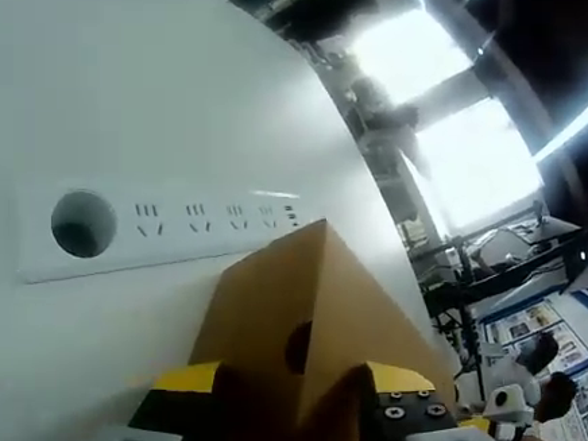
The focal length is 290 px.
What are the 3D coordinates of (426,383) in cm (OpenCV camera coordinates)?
(5.0, 5.9, 8.4)

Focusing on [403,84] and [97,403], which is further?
[403,84]

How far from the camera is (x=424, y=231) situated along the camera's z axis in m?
1.964

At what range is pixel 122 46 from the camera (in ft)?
0.727

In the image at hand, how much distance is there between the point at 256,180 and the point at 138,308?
0.653ft

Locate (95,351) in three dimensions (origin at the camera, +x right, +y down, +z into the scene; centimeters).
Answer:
(-10.8, 6.9, 11.4)

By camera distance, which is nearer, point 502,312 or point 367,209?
point 367,209

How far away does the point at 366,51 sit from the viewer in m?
4.059

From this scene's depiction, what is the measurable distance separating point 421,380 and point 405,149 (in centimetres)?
293.4

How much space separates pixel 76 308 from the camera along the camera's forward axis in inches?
4.59

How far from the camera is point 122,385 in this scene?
11.7 centimetres

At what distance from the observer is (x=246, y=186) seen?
29.3 centimetres

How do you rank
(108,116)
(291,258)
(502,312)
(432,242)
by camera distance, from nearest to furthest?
(291,258)
(108,116)
(432,242)
(502,312)

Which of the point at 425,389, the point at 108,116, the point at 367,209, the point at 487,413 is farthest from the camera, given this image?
the point at 367,209

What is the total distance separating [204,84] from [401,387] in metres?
0.358

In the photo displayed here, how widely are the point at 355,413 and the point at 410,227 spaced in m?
2.563

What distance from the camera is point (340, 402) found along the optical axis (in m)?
0.096

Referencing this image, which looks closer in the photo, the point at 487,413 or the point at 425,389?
the point at 425,389

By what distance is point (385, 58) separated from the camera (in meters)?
4.065

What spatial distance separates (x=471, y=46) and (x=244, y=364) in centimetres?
531.6

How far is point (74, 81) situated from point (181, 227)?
0.162 meters

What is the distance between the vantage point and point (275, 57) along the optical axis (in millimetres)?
602

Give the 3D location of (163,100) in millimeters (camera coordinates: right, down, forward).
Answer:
(-128, -122, 245)
